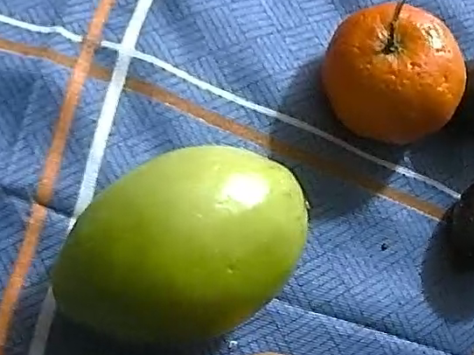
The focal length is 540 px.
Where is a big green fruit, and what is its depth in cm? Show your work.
Pixel: (197, 235)
Edge pixels: (88, 206), (283, 284)
Size in the image = √((283 − 88)² + (284 − 206)²) = 210 px
True size ≈ 4.1 cm
Depth = focal length × true size ÷ size in the image = 540 × 4.1 ÷ 210 = 10.5 cm
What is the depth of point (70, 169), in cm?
12.1
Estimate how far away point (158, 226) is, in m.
0.095
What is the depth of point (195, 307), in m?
0.099
